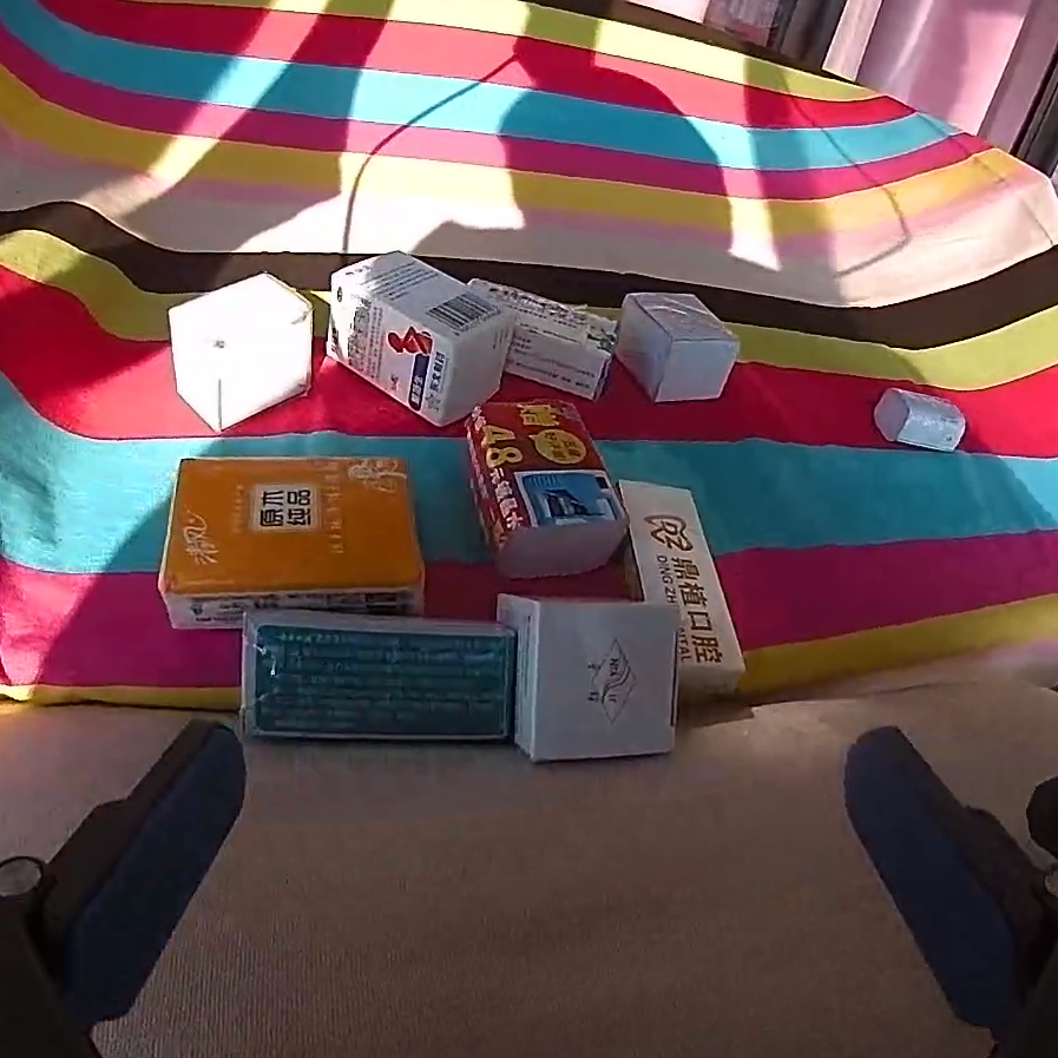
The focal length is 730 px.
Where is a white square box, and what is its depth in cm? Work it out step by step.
Location: (593, 678)
Endpoints: (587, 600), (587, 760)
Span in pixels = 760 − 600 = 160 px
Physical span ≈ 4.1 cm
Distance = focal length × physical span / span in pixels = 730 × 4.1 / 160 = 18.7 cm
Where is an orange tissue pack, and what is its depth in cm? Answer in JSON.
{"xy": [290, 537], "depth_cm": 19.2}
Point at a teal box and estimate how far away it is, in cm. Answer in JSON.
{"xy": [379, 687], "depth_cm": 17.4}
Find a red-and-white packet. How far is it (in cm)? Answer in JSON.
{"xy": [544, 486], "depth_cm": 23.0}
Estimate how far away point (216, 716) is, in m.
0.178
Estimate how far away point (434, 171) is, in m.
0.448
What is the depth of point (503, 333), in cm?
27.5
